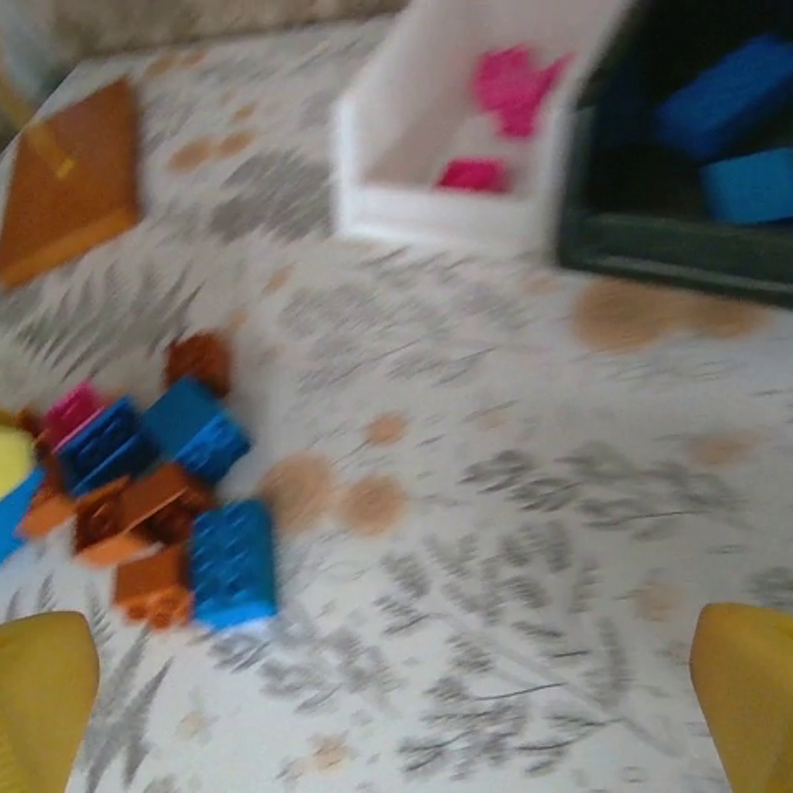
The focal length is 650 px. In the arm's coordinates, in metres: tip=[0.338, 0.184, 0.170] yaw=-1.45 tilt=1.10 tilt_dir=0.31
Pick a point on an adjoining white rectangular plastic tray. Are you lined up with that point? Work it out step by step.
Adjoining white rectangular plastic tray: at (408, 116)
Going straight down, the gripper lands at: (555, 759)
Offset right in the image ≈ -0.022 m
Offset up in the image ≈ 0.310 m
Image right, in the arm's axes = (cos(yaw), sin(yaw)) = (cos(-1.45), sin(-1.45)) = (0.121, -0.993)
Image up, in the arm's axes = (-sin(yaw), cos(yaw)) = (0.993, 0.121)
Move = offset right * image right + offset up * image up = -0.022 * (0.121, -0.993) + 0.310 * (0.993, 0.121) = (0.305, 0.059) m
New position = tip + move = (0.338, 0.184) + (0.305, 0.059) = (0.643, 0.243) m
Distance to move = sqrt(0.305^2 + 0.059^2) = 0.311 m
Lined up (within 0.02 m)? 0.311 >= 0.02, so no
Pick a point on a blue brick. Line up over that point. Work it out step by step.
Blue brick: at (233, 541)
Going straight down, the gripper lands at: (555, 759)
Offset right in the image ≈ -0.118 m
Offset up in the image ≈ 0.086 m
Image right, in the arm's axes = (cos(yaw), sin(yaw)) = (cos(-1.45), sin(-1.45)) = (0.121, -0.993)
Image up, in the arm's axes = (-sin(yaw), cos(yaw)) = (0.993, 0.121)
Move = offset right * image right + offset up * image up = -0.118 * (0.121, -0.993) + 0.086 * (0.993, 0.121) = (0.071, 0.128) m
New position = tip + move = (0.338, 0.184) + (0.071, 0.128) = (0.409, 0.312) m
Distance to move = sqrt(0.071^2 + 0.128^2) = 0.146 m
Lined up to begin with (within 0.02 m)? 0.146 >= 0.02, so no
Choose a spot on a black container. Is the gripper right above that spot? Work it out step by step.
Black container: at (636, 222)
Going straight down, the gripper lands at: (555, 759)
Offset right in the image ≈ 0.070 m
Offset up in the image ≈ 0.182 m
Image right, in the arm's axes = (cos(yaw), sin(yaw)) = (cos(-1.45), sin(-1.45)) = (0.121, -0.993)
Image up, in the arm's axes = (-sin(yaw), cos(yaw)) = (0.993, 0.121)
Move = offset right * image right + offset up * image up = 0.070 * (0.121, -0.993) + 0.182 * (0.993, 0.121) = (0.189, -0.047) m
New position = tip + move = (0.338, 0.184) + (0.189, -0.047) = (0.527, 0.137) m
Distance to move = sqrt(0.189^2 + (-0.047)^2) = 0.195 m
Lined up (within 0.02 m)? 0.195 >= 0.02, so no
